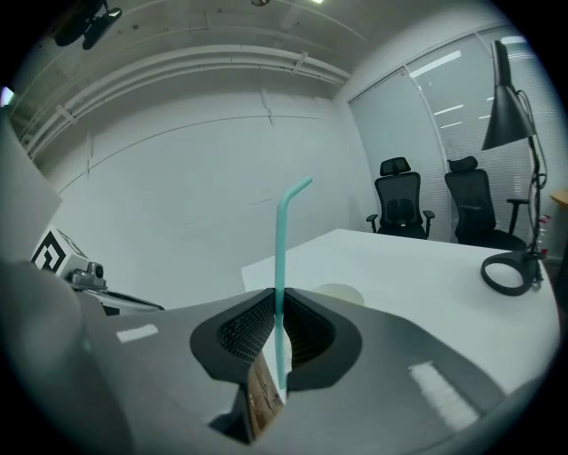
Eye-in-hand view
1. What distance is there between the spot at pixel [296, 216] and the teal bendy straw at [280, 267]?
Straight line: 1.51 m.
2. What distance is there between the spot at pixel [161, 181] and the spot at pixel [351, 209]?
Straight line: 2.44 m.
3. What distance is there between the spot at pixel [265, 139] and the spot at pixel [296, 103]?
Straight line: 0.86 m.
